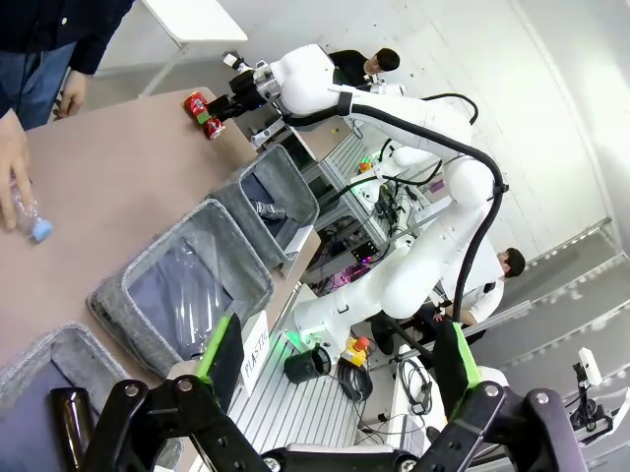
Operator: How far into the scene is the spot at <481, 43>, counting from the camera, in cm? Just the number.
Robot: 255.0
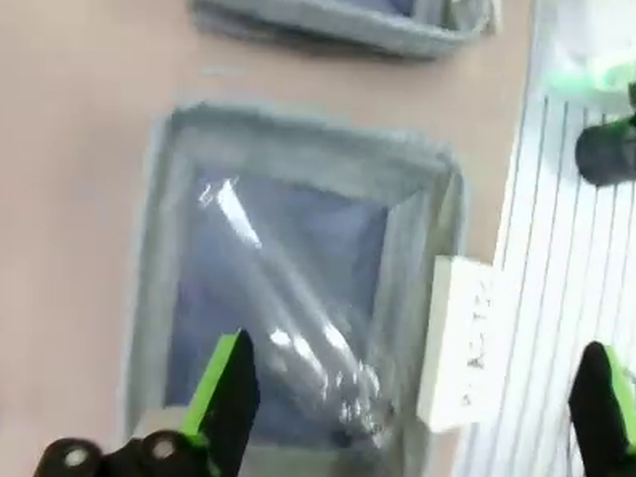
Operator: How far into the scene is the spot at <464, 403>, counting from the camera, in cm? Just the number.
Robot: 42.0
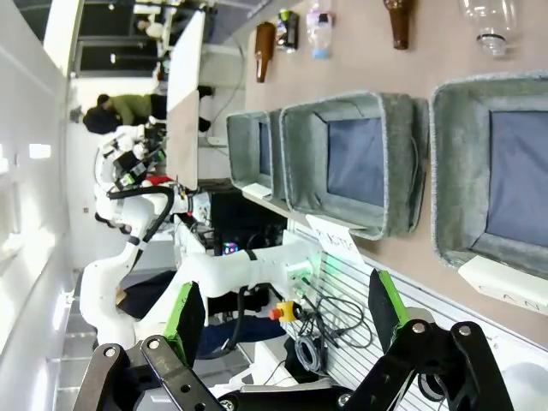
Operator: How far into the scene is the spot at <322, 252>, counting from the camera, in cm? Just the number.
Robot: 96.6
